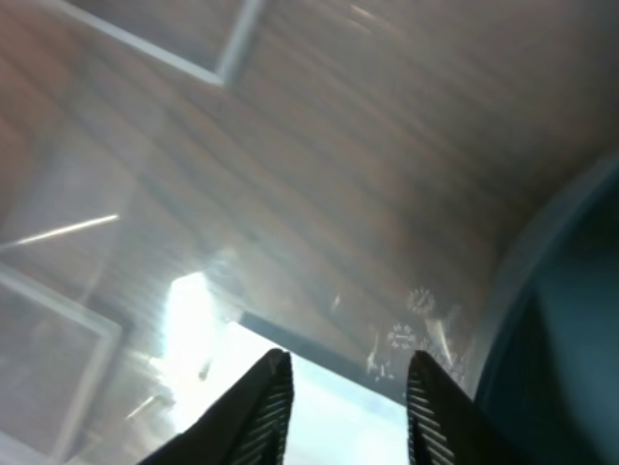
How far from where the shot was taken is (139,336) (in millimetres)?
165

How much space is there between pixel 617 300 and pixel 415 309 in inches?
2.60

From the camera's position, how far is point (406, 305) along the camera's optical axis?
0.473 feet

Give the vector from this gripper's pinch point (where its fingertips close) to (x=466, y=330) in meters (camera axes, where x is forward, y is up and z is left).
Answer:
(0.046, 0.001, -0.046)

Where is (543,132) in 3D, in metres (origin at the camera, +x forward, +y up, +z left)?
(0.131, 0.033, -0.077)

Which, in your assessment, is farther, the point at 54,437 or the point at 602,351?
the point at 54,437

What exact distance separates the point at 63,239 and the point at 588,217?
18.9cm

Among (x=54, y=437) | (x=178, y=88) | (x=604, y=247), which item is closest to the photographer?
(x=604, y=247)

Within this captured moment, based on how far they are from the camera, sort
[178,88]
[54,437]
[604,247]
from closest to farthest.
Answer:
[604,247] → [178,88] → [54,437]

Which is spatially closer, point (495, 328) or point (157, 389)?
point (495, 328)

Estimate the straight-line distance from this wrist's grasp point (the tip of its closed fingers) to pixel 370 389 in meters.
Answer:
0.061

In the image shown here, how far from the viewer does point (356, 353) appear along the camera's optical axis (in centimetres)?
14.9

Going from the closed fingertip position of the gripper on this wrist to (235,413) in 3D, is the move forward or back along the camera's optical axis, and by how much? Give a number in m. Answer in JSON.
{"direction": "back", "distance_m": 0.024}

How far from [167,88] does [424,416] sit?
0.446ft

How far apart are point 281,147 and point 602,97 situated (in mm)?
107

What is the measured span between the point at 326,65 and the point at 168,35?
5.8cm

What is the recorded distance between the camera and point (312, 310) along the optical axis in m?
0.151

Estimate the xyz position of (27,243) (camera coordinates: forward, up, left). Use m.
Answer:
(0.170, -0.004, 0.108)

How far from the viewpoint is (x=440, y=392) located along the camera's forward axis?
0.237 feet

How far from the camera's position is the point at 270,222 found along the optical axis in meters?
0.151

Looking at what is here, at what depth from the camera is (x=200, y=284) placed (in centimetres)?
15.8

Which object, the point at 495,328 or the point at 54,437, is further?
the point at 54,437

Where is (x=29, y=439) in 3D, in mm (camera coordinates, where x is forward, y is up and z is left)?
(178, -84, 113)

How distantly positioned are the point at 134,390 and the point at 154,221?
0.218 feet

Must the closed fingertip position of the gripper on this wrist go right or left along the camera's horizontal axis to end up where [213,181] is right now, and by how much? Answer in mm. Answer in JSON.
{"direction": "left", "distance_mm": 42}

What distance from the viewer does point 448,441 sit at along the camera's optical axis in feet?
0.198

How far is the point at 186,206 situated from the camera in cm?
15.7
